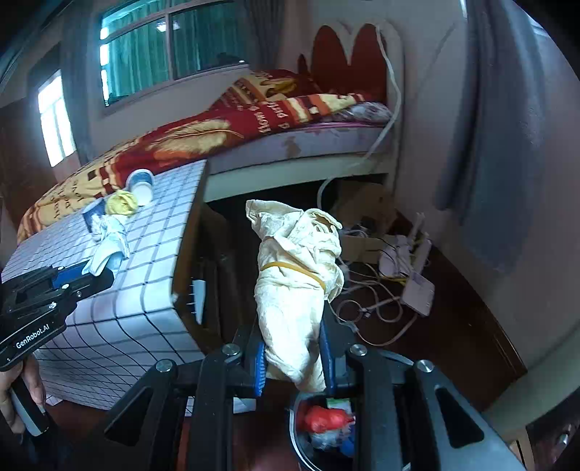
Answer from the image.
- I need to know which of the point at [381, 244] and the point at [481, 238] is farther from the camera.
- The point at [381, 244].
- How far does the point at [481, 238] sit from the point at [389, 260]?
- Close to 42.3 cm.
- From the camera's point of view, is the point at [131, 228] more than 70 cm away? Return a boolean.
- false
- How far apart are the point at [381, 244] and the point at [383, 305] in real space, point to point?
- About 22.3 cm.
